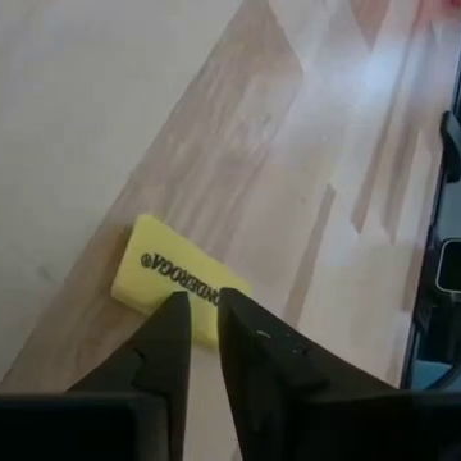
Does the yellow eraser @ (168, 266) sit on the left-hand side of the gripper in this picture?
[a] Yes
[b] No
a
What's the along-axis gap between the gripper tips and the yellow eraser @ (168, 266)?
0.9 cm
